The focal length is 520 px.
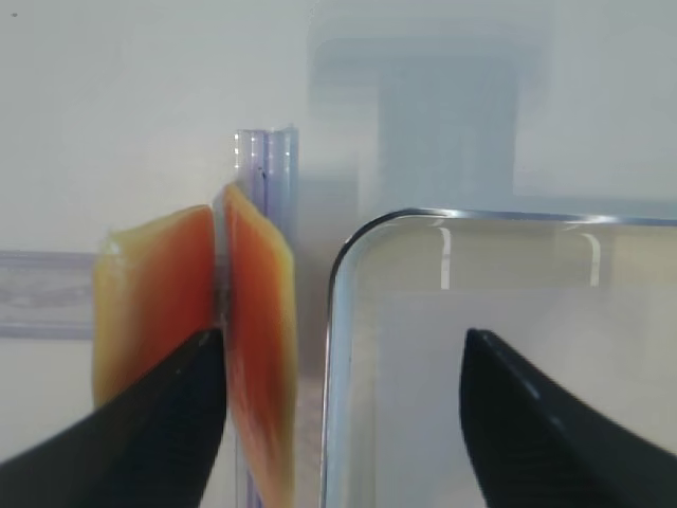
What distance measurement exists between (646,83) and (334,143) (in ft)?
0.386

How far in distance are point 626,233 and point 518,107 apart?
0.218 feet

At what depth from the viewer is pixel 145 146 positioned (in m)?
0.194

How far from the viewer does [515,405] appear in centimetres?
8.7

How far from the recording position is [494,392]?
9.6cm

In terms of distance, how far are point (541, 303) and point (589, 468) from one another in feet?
0.499

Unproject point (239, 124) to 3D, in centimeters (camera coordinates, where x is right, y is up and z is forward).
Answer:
(-3.7, 4.0, 19.3)

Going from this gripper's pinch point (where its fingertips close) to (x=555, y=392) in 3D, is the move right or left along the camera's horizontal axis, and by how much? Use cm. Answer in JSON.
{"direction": "right", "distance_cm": 3.6}

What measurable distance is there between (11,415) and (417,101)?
8.15 inches

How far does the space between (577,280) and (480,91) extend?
0.085m

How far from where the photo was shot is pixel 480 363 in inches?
4.07

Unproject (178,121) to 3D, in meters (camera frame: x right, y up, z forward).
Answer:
(-0.060, 0.041, 0.192)

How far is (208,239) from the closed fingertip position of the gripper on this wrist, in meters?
0.085

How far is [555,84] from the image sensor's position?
7.61 inches

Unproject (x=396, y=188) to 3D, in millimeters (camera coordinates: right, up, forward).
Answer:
(22, 16, 200)

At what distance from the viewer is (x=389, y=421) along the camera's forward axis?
0.219 metres

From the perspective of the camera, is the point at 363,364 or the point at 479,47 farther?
the point at 363,364

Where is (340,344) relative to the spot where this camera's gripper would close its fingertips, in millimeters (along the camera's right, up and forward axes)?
(-1, -18, 90)

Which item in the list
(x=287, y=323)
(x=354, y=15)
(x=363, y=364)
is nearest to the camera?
(x=287, y=323)

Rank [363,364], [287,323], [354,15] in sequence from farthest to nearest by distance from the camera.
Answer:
[363,364]
[354,15]
[287,323]

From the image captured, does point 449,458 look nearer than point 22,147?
No

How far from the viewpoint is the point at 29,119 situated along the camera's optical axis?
191 mm

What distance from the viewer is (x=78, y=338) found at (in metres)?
0.209

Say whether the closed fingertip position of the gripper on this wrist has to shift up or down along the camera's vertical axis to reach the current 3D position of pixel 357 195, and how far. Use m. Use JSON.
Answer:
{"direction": "up", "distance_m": 0.042}

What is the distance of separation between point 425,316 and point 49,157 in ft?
0.513

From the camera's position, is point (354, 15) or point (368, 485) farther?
point (368, 485)

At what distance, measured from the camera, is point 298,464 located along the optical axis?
222 mm
